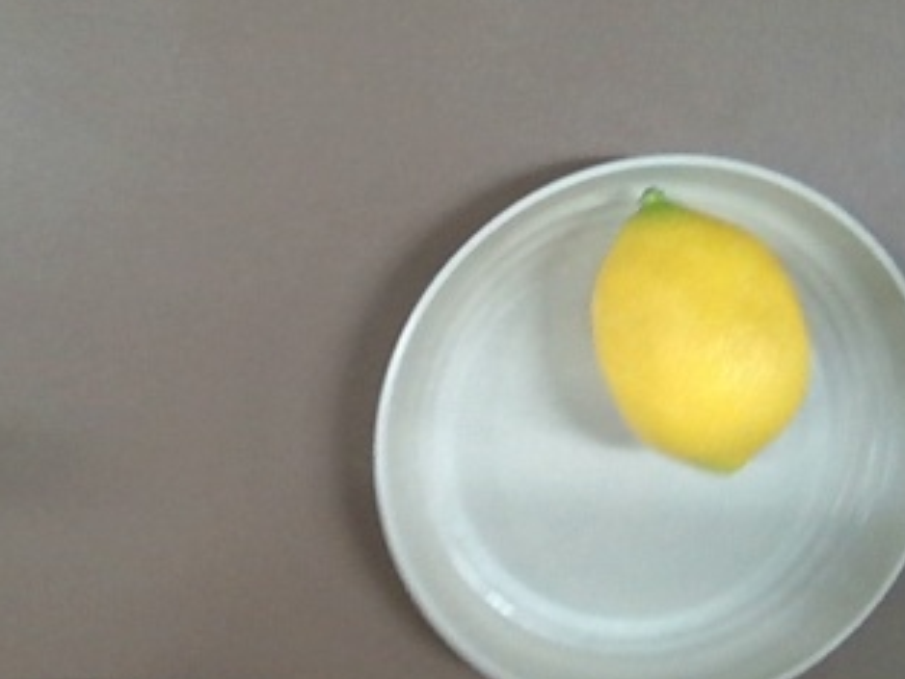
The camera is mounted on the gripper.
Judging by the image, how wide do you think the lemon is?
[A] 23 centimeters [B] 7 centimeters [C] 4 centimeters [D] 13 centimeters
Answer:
B
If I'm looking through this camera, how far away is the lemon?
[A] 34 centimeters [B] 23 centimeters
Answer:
A
